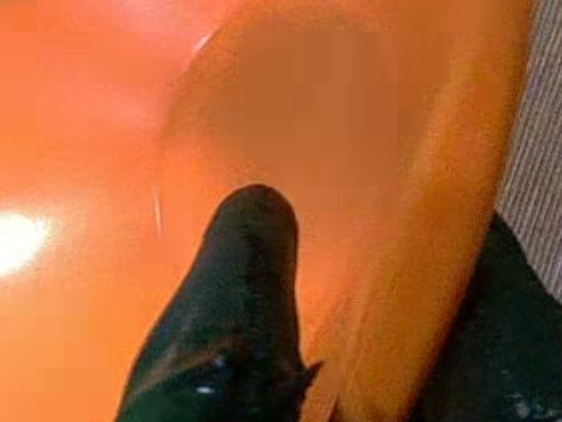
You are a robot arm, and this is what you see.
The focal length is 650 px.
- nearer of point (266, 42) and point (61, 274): point (266, 42)
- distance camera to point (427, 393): 6.3 cm
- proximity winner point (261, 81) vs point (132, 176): point (261, 81)
